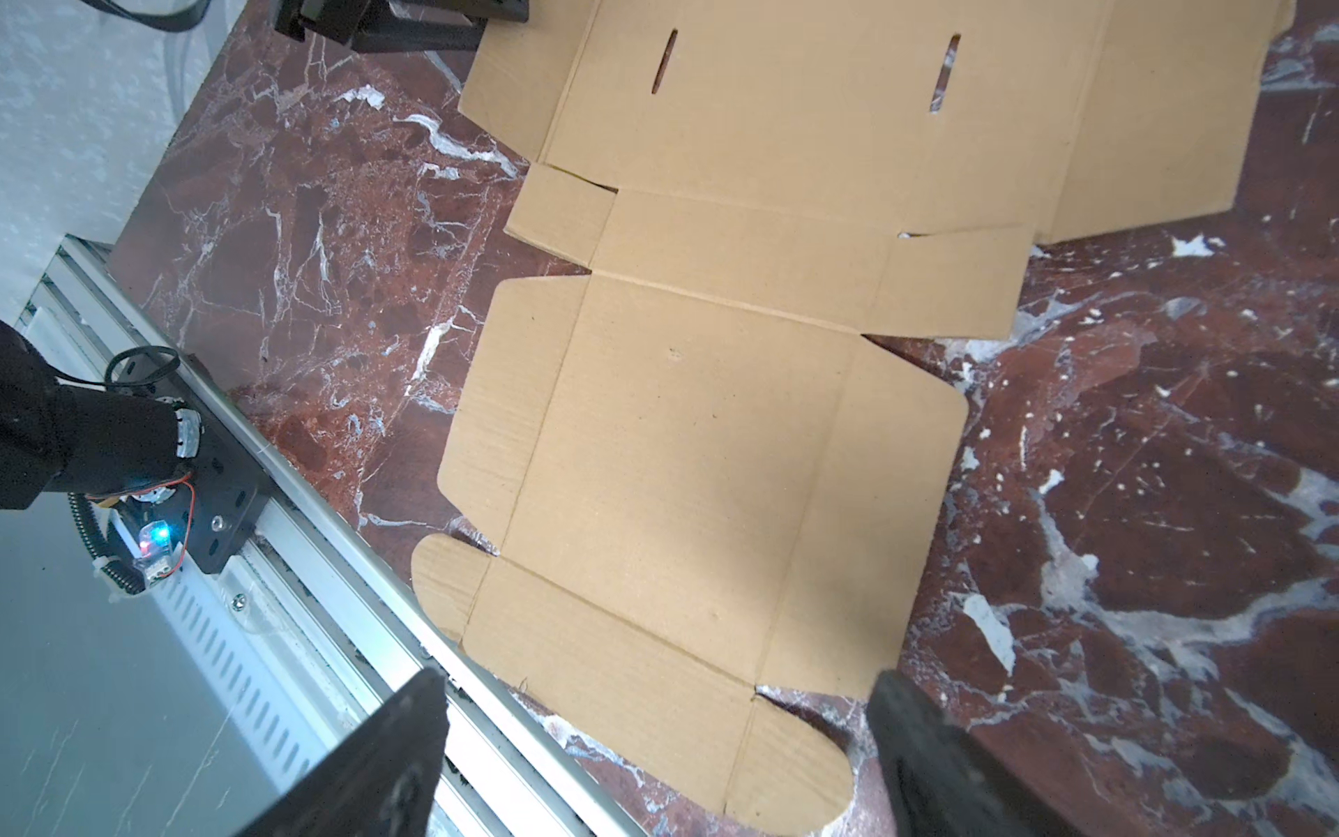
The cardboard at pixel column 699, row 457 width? 0.243 m
